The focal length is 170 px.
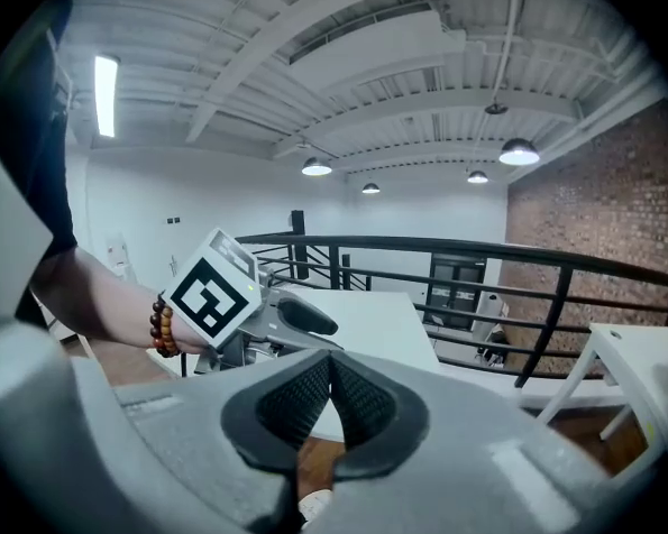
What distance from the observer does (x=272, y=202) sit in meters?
3.383

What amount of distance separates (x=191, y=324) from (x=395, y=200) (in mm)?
5877

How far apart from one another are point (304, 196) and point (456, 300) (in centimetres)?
610.0

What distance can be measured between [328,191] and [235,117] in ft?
10.188

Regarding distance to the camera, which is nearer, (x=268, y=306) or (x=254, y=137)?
(x=268, y=306)

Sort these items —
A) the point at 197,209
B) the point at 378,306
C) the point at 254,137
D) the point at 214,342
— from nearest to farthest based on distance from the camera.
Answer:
the point at 214,342 → the point at 378,306 → the point at 197,209 → the point at 254,137

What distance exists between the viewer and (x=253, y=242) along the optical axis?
173.2 cm

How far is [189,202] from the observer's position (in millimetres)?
2155

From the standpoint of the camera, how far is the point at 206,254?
0.112 meters

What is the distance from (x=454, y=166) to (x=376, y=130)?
3095 millimetres

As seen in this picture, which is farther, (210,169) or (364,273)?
(210,169)

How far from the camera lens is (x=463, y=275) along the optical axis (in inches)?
193.04

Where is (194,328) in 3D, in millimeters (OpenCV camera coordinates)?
(-118, 53, 116)

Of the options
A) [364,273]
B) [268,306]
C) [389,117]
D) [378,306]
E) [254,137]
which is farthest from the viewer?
[254,137]

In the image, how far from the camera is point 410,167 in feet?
15.221

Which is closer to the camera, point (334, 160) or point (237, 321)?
point (237, 321)

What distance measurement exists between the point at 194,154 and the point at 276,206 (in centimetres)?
190.5

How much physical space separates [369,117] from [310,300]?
2823 mm

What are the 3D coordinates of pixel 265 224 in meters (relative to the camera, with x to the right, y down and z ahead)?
(-1.443, -0.886, 3.365)

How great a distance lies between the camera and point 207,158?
219.2 centimetres

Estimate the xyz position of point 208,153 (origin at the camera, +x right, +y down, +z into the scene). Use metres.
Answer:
(-2.168, -1.964, 2.178)

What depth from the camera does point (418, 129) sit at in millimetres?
2602

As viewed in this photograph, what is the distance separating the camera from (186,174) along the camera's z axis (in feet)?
6.607
